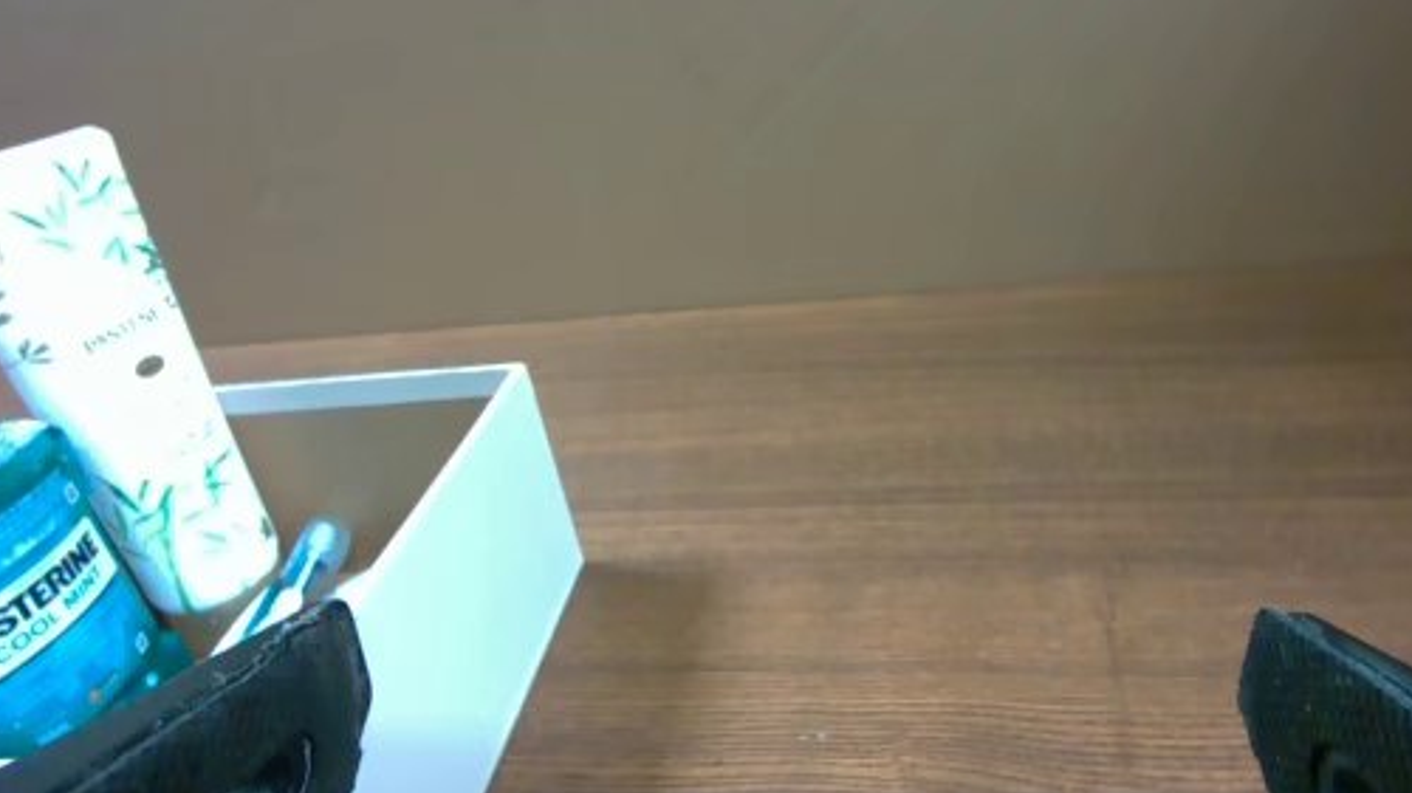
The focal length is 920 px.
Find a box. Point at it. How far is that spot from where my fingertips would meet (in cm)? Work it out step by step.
Where the fingertips would meet: at (825, 649), depth ≈ 9.5 cm
Box: at (470, 557), depth ≈ 30.6 cm
Ahead = object depth - fingertip depth = 30.6 - 9.5 = 21.1 cm
Right of the fingertips ≈ -11.9 cm
Down from the fingertips ≈ 4.7 cm
Distance = √(ahead² + right² + down²) = √(21.1² + (-11.9)² + 4.7²) = 24.7 cm
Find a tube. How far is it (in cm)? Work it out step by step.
Position in the image: (49, 261)
Edges: (1, 152), (192, 611)
Size in pixels = √((192 - 1)² + (611 - 152)²) = 497 px
Real size ≈ 18.3 cm
Distance = focal length × real size / size in pixels = 920 × 18.3 / 497 = 33.9 cm
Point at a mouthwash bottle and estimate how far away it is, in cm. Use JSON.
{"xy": [55, 650], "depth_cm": 28.9}
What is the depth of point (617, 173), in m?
0.600
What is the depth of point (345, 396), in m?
0.377
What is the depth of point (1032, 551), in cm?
38.2
